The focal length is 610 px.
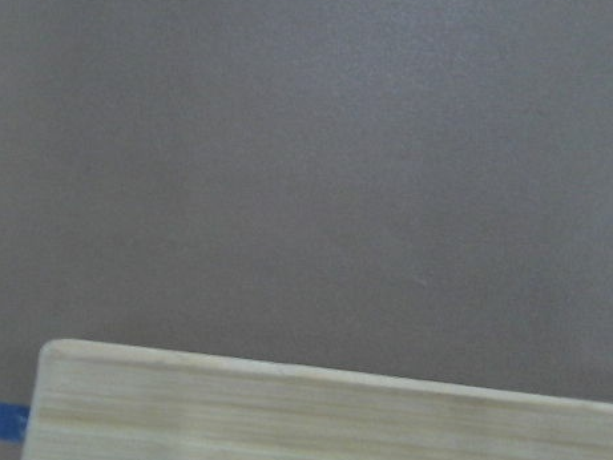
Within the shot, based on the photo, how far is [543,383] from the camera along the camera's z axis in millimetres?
186

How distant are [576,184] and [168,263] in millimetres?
129

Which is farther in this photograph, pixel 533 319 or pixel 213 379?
pixel 533 319

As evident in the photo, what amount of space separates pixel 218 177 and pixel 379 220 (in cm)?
5.1

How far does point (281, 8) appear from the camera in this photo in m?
0.199

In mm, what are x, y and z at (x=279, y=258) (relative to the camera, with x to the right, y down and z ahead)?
(-8, 9, 186)

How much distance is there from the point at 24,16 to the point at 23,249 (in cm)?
7.6

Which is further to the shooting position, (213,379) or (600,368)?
(600,368)

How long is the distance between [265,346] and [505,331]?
7.2 centimetres

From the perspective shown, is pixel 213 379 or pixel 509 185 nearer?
pixel 213 379

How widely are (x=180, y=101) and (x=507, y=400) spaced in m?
0.129

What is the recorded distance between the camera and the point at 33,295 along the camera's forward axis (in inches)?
7.05

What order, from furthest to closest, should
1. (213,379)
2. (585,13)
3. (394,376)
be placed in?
(585,13)
(394,376)
(213,379)

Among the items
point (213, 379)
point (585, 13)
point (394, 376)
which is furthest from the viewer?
point (585, 13)

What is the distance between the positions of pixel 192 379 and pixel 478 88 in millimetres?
126

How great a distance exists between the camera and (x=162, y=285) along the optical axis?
0.182 metres

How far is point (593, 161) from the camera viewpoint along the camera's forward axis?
198mm

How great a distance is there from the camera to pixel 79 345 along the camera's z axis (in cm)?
16.4

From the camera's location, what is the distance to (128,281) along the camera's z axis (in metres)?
0.182

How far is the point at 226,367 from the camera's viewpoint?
16.4 centimetres

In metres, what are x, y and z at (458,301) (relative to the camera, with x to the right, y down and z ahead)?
(0.045, 0.021, 0.188)

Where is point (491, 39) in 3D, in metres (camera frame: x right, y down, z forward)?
(0.060, -0.062, 0.203)

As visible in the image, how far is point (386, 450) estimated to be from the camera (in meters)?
0.163
